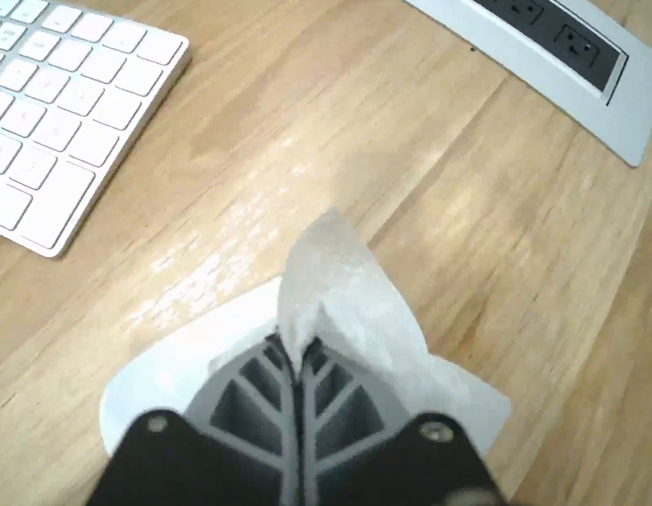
<question>Depth to the spot at pixel <271, 475>, please.</question>
<answer>Its depth is about 6.9 centimetres.</answer>
<question>Which of these is closer to the viewer: the spot at pixel <60, 483> or the spot at pixel <595, 108>?</question>
<answer>The spot at pixel <60, 483>.</answer>
<question>For this image, determine the depth of the spot at pixel <302, 36>.</question>
<answer>Somewhere near 19.1 centimetres.</answer>
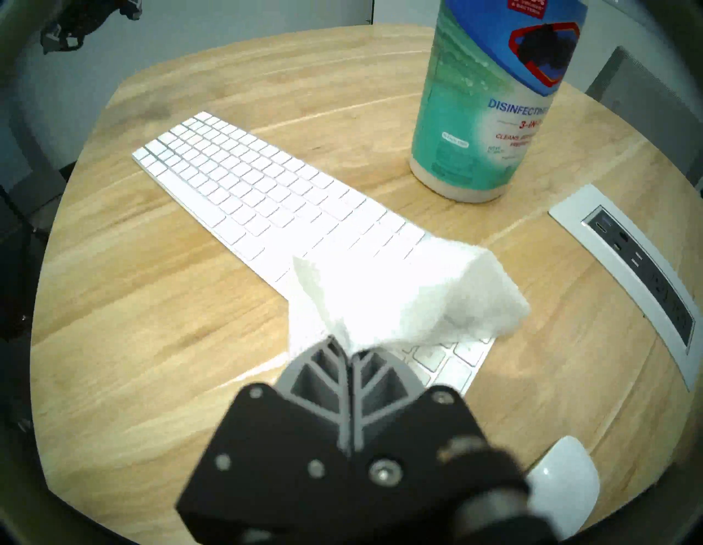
<question>Depth to the white mouse near <563, 487>, please.</question>
<answer>Its depth is about 10.9 centimetres.</answer>
<question>Which of these is closer to the viewer: the spot at pixel <143, 297> or the spot at pixel <360, 24>?</question>
<answer>The spot at pixel <143, 297>.</answer>
<question>For this image, determine the depth of the spot at pixel <140, 353>.</question>
<answer>Somewhere near 16.1 centimetres.</answer>
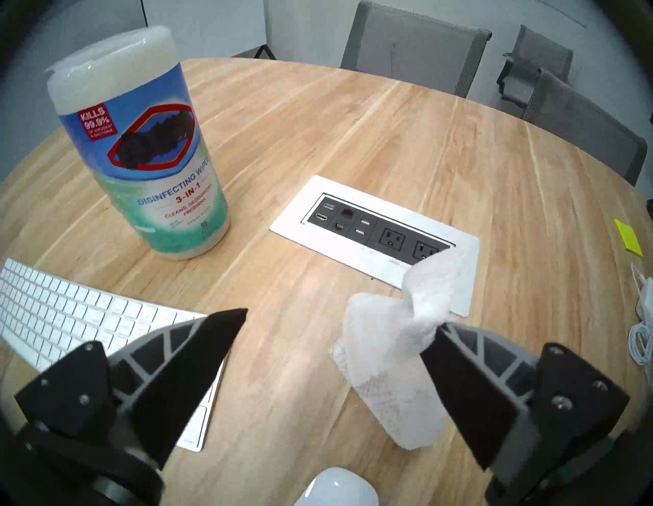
<question>Depth to the spot at pixel <319, 472>, please.</question>
<answer>Its depth is about 16.6 centimetres.</answer>
<question>Which of these is closer to the viewer: the spot at pixel <487, 434> or the spot at pixel <83, 312>?</question>
<answer>The spot at pixel <487, 434>.</answer>
<question>For this image, determine the depth of the spot at pixel <344, 40>.</question>
<answer>Somewhere near 192.4 centimetres.</answer>
